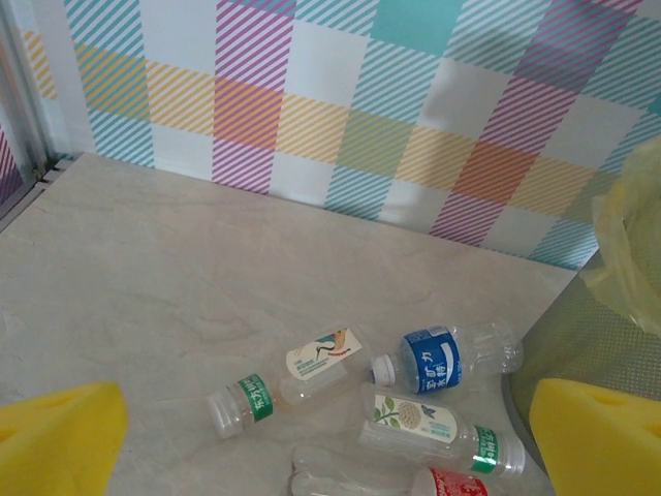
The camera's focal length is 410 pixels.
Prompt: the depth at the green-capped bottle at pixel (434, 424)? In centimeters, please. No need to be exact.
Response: Roughly 36 centimeters from the viewpoint.

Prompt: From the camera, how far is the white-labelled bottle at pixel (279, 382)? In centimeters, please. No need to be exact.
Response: Roughly 37 centimeters from the viewpoint.

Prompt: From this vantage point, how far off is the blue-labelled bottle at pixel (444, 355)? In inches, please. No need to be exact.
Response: About 16 inches.

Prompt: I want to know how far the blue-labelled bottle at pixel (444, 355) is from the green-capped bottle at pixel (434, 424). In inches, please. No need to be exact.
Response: Close to 3 inches.

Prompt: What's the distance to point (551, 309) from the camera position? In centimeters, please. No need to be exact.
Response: About 43 centimeters.

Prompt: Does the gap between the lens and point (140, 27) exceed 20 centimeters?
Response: Yes

